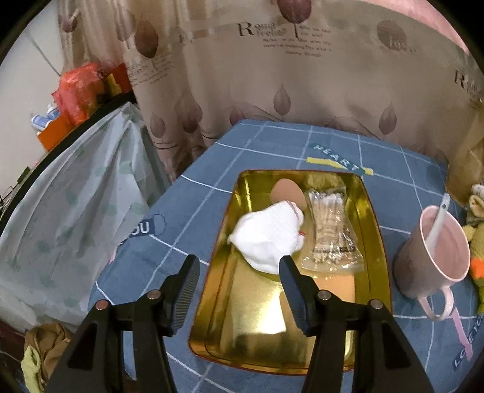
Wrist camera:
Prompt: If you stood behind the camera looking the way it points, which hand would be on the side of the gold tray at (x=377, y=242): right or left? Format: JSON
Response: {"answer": "right"}

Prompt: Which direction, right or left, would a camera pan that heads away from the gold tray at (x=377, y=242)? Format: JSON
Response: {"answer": "left"}

